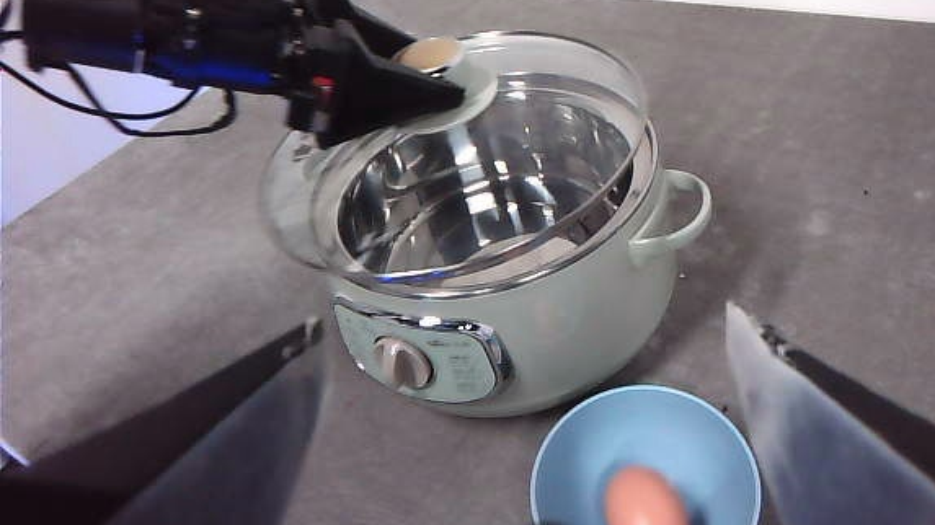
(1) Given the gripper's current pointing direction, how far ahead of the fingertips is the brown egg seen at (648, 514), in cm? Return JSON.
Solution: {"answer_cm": 18.6}
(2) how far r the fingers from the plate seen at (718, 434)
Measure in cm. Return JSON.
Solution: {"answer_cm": 31.0}
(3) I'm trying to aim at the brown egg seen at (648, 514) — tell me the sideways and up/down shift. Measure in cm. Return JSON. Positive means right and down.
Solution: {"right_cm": 6.0, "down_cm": 22.4}
